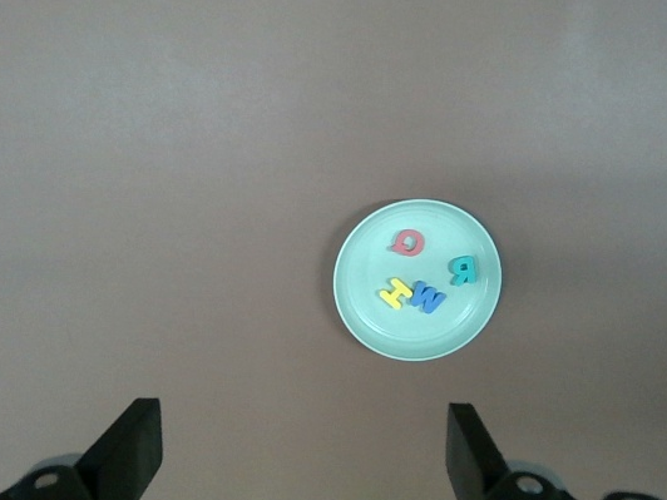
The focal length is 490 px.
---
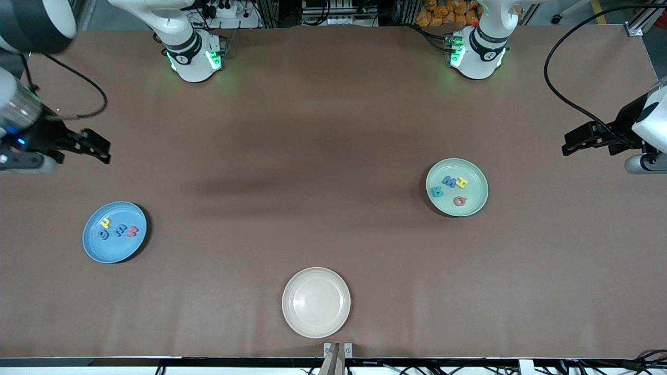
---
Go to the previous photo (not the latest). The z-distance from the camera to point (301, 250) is 23.3 in.
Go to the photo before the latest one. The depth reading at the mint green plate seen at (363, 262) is 23.3 in.
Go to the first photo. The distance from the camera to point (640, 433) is 25.7 in.
